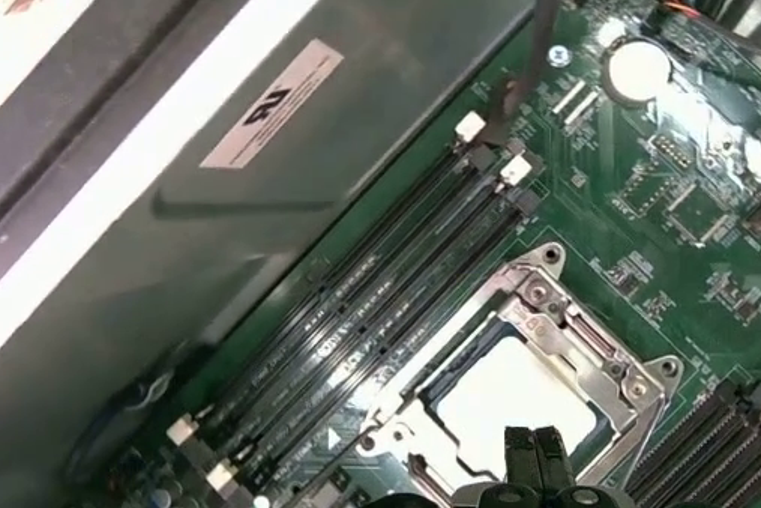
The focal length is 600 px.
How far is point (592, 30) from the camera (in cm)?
21.0
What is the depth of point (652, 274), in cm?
20.6
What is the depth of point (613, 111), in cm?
20.8
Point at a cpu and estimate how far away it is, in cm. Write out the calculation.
Pixel: (515, 394)
Endpoints: (468, 463), (556, 375)
Span in the image = √((556 − 468)² + (463 − 375)²) = 124 px
Actual span ≈ 4.3 cm
Depth = focal length × actual span ÷ span in the image = 600 × 4.3 ÷ 124 = 20.8 cm
